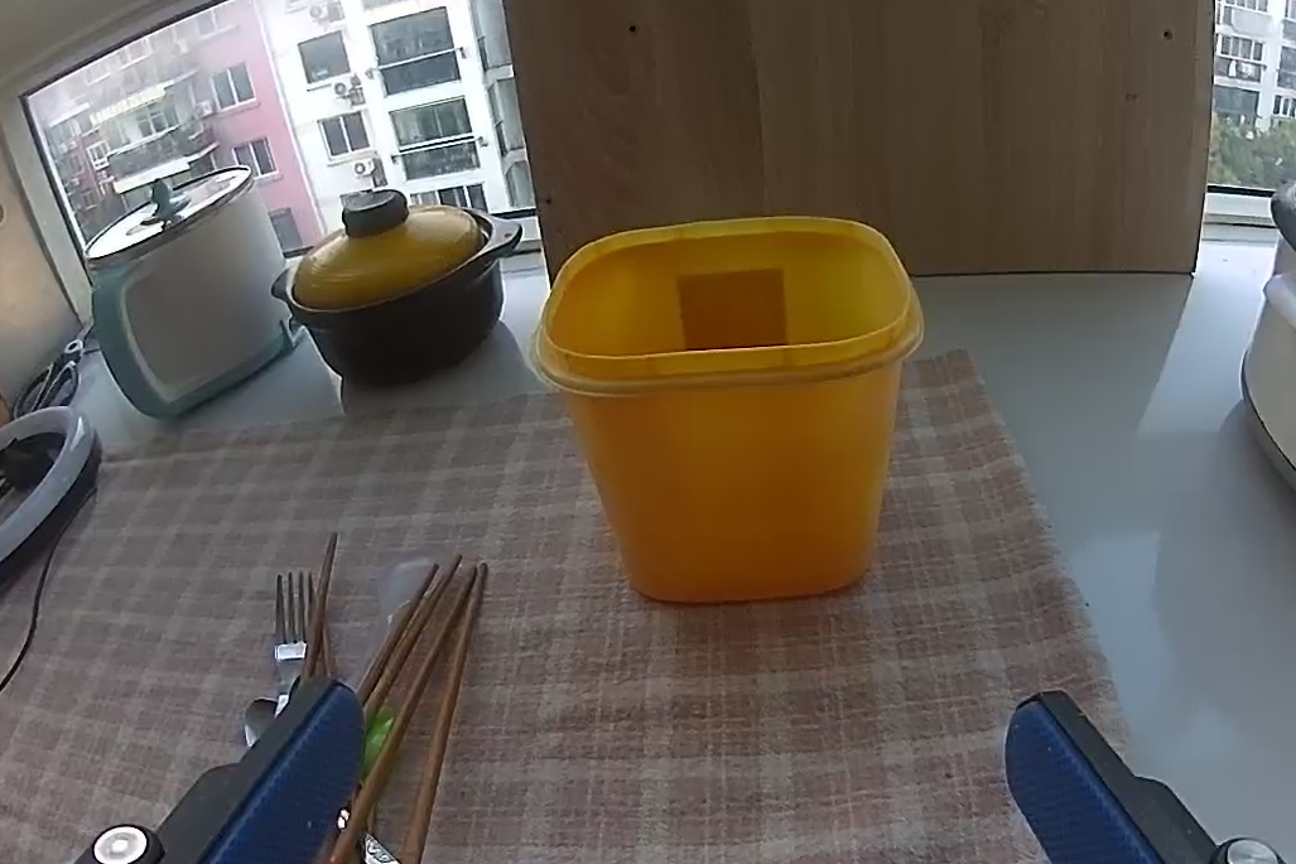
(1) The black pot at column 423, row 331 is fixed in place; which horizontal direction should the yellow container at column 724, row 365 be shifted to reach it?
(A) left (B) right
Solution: A
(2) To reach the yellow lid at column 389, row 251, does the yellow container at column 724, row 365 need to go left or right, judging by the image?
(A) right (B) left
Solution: B
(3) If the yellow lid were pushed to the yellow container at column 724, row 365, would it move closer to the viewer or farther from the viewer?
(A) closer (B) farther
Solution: A
